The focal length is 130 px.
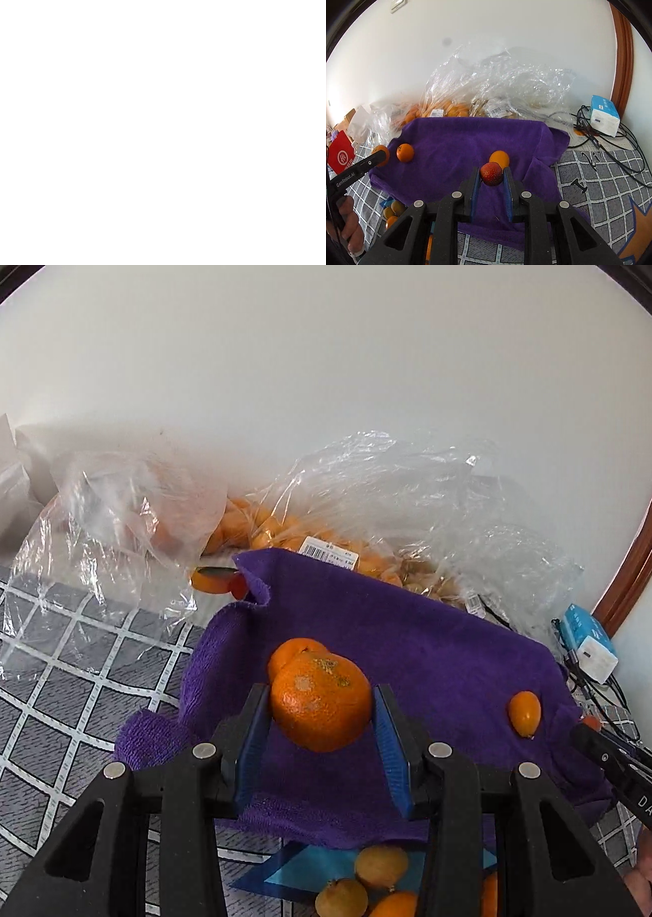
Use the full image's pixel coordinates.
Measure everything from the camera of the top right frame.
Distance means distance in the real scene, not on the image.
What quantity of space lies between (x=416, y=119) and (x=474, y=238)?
0.313 metres

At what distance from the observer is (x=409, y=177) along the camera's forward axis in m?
0.198

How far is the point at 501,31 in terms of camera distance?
25.8 cm

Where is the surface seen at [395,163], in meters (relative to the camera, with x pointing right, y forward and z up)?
(-0.218, 0.223, -0.057)

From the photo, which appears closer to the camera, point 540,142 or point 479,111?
point 540,142

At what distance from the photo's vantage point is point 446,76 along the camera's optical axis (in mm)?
314

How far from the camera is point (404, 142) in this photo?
10.13 inches

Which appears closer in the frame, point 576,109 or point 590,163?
point 590,163

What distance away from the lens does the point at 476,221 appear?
138 millimetres

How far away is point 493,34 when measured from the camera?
266mm

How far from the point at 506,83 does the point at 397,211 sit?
35.9 cm

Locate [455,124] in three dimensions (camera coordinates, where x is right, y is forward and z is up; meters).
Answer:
(-0.082, 0.278, 0.033)

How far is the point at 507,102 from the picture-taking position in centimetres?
28.2

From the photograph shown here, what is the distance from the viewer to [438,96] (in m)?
0.344

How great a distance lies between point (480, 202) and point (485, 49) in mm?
374

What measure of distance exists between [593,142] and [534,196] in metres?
0.247

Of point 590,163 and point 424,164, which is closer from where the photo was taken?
point 590,163
